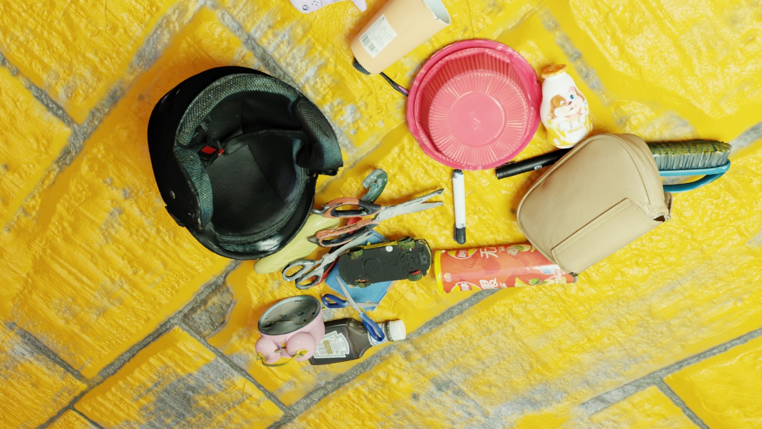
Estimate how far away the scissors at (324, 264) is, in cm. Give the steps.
Edges: (282, 273), (374, 233)
Real span across the view ≈ 16.7 cm
Span in the image = sqrt((374 - 282)^2 + (273 - 233)^2) = 100 px
Focal length ≈ 550 px
Depth = focal length * real span / span in the image = 550 * 16.7 / 100 = 91.8 cm
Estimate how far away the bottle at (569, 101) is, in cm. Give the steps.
Edges: (555, 65), (571, 147)
Real span across the view ≈ 11.4 cm
Span in the image = sqrt((571 - 555)^2 + (147 - 65)^2) = 84 px
Depth = focal length * real span / span in the image = 550 * 11.4 / 84 = 74.6 cm
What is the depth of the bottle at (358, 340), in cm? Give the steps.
Edges: (316, 348), (406, 332)
Real span across the view ≈ 17.1 cm
Span in the image = sqrt((406 - 316)^2 + (348 - 332)^2) = 91 px
Depth = focal length * real span / span in the image = 550 * 17.1 / 91 = 103.4 cm
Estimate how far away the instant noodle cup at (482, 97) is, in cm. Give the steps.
Edges: (407, 104), (540, 104)
Real span across the view ≈ 18.5 cm
Span in the image = 540 - 407 = 133 px
Depth = focal length * real span / span in the image = 550 * 18.5 / 133 = 76.5 cm
